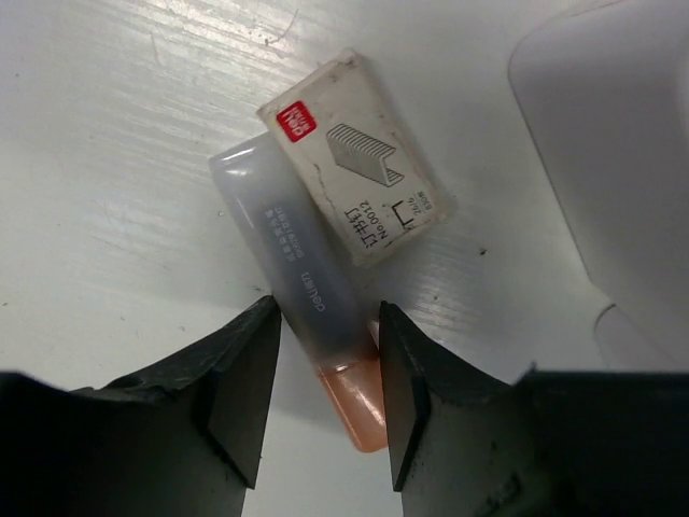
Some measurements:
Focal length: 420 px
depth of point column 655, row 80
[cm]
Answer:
6.2cm
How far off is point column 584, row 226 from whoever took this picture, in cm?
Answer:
12.4cm
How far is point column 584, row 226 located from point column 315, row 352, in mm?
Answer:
91mm
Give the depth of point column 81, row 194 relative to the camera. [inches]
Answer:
5.4in
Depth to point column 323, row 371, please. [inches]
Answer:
5.6in
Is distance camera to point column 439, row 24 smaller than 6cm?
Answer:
nope
